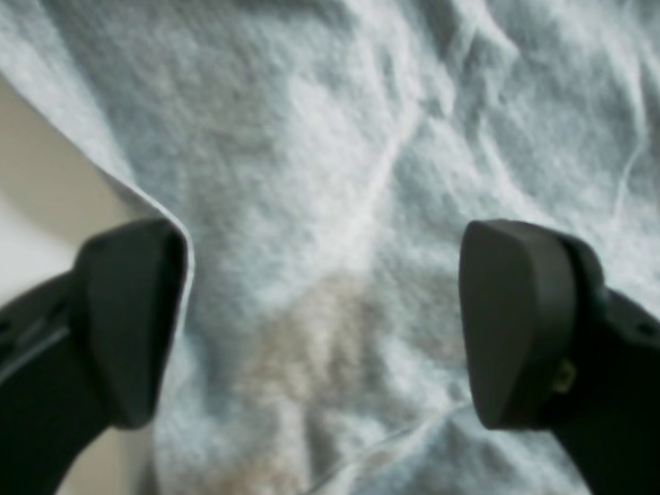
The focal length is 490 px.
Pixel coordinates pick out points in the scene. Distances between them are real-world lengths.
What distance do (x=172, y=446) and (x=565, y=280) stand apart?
0.355 feet

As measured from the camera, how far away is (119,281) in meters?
0.081

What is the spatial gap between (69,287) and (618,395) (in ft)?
0.278

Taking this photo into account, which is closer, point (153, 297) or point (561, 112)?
point (153, 297)

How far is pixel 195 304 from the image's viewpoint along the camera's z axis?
0.413 feet

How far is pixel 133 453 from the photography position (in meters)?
0.131

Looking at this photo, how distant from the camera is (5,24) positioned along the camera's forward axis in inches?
4.99

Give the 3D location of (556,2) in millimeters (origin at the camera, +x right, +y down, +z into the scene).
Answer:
(60, -65, 134)

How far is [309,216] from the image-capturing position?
128mm

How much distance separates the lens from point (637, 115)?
5.40 inches

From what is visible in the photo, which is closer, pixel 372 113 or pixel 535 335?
pixel 535 335

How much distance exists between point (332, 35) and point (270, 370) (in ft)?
0.290

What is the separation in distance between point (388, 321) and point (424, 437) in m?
0.034

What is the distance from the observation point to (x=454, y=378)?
5.22 inches

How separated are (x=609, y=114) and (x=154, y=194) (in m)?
0.124

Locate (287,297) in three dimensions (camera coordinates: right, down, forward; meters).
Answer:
(-0.011, 0.013, 0.127)

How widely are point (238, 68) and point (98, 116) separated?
0.126 ft

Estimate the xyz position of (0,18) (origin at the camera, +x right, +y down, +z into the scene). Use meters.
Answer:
(-0.083, -0.057, 0.127)

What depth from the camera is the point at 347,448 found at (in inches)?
5.11

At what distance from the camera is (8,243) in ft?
0.426
